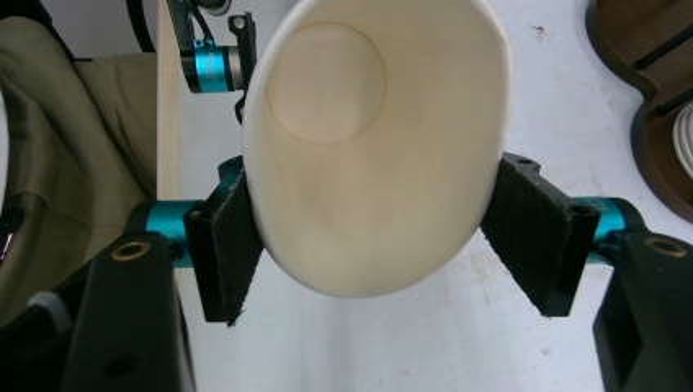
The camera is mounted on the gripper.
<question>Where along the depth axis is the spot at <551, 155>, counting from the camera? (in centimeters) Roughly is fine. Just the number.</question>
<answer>23</answer>
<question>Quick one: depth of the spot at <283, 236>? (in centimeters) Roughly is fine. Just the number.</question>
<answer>10</answer>
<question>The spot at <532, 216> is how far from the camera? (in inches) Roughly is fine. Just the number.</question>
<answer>3</answer>
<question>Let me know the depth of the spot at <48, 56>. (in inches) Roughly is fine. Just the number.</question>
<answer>11</answer>
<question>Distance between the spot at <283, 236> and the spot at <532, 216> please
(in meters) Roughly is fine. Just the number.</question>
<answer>0.06</answer>
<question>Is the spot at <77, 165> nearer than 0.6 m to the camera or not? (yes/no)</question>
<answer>yes</answer>
